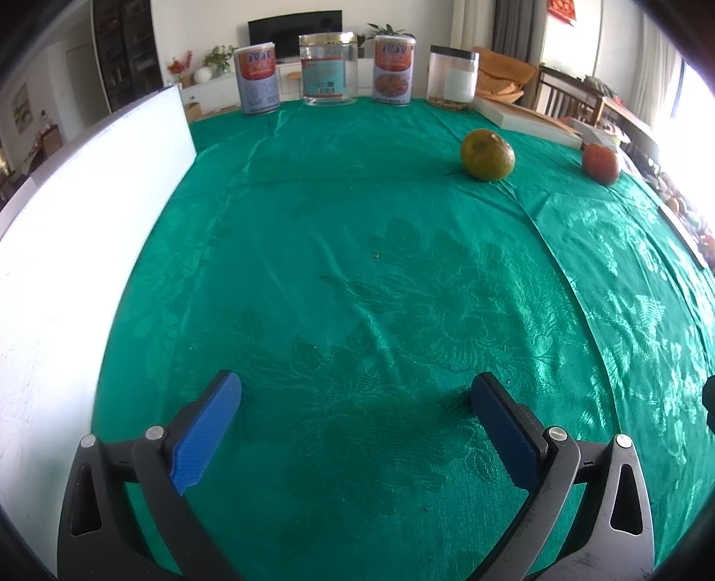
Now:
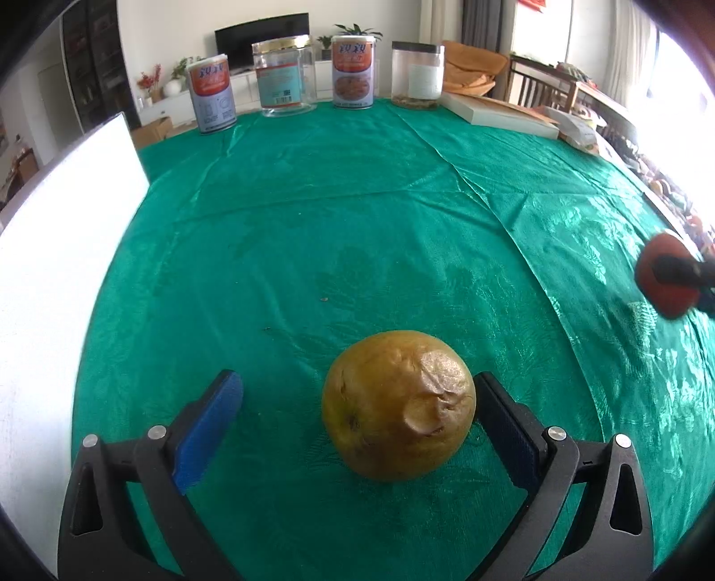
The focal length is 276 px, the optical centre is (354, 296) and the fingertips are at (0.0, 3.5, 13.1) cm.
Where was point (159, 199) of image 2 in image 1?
[208, 168]
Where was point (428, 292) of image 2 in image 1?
[465, 259]
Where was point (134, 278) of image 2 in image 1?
[185, 231]
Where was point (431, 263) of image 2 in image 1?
[467, 237]
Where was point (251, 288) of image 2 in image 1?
[308, 243]
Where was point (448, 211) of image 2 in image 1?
[481, 199]
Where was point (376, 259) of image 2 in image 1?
[420, 229]
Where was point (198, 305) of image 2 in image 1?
[256, 255]
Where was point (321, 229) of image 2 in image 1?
[370, 202]
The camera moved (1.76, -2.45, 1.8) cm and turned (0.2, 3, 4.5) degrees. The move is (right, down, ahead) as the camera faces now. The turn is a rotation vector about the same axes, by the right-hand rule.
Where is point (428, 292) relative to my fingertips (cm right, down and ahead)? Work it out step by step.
Match in image 1: (465, 259)
Lens distortion: too large to triangulate
Depth by eye ≈ 14.1 cm
Right of the camera = (x − centre x) × depth ÷ focal length = (428 − 354) × 14.1 ÷ 276 = 3.8 cm
Down from the camera = (y − centre y) × depth ÷ focal length = (292 − 296) × 14.1 ÷ 276 = -0.2 cm
Offset = (right, down, depth) − fingertips = (3.8, -0.2, 14.1) − (0.0, 3.5, 13.1) = (3.8, -3.7, 1.0) cm
Would closing now pinch that exact spot? no
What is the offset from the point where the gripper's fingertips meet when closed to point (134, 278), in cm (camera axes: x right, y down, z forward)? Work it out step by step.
Match in image 1: (185, 231)
Lens distortion: too large to triangulate
Depth by eye ≈ 15.0 cm
Right of the camera ≈ -15.6 cm
Down from the camera ≈ -1.3 cm
Offset = (right, down, depth) − fingertips = (-15.6, -1.3, 15.0) − (0.0, 3.5, 13.1) = (-15.6, -4.8, 1.9) cm
Would closing now pinch that exact spot? no
